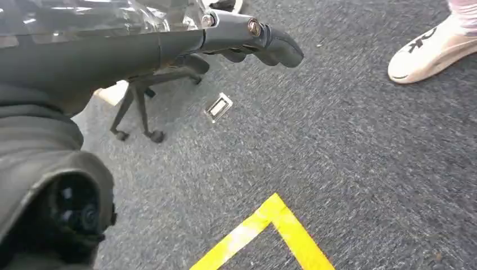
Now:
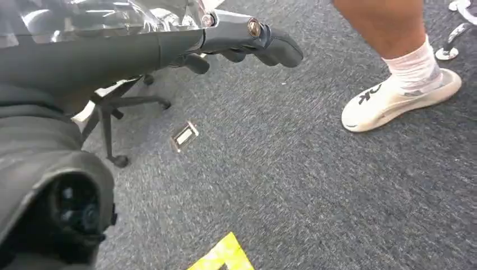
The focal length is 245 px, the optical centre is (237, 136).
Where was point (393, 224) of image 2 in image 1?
[456, 172]
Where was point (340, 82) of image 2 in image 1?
[383, 36]
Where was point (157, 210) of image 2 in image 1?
[197, 178]
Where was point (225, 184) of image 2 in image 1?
[265, 149]
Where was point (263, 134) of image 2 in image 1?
[301, 97]
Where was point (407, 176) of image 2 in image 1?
[470, 123]
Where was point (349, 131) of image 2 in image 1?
[397, 83]
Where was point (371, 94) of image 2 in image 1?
[424, 40]
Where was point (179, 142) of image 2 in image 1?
[213, 113]
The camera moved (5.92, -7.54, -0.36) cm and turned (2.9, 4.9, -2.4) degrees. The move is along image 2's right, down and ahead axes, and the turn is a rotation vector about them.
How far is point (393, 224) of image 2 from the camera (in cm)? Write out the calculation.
In image 1: (456, 172)
Lens distortion: small
Without the rotation = (456, 172) rotated by (-2.9, -4.9, 2.4) degrees = (421, 190)
Disparity in y = 190 - 224 = -34 px
Pixels from centre = 190 - 136 = 54 px
Depth = (focal length * move down - pixels from centre * move ahead) / disparity = (245 * (-7.54) - 54 * (-0.36)) / (-34) = (-1847.3 - (-19.44)) / (-34) = -1827.86 / (-34) = 53.8 cm
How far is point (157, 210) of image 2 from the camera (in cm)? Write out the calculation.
In image 1: (197, 178)
Lens distortion: small
Without the rotation = (197, 178) rotated by (-2.9, -4.9, 2.4) degrees = (173, 190)
Disparity in y = 190 - 210 = -20 px
Pixels from centre = 190 - 136 = 54 px
Depth = (focal length * move down - pixels from centre * move ahead) / disparity = (245 * (-7.54) - 54 * (-0.36)) / (-20) = (-1847.3 - (-19.44)) / (-20) = -1827.86 / (-20) = 91.4 cm
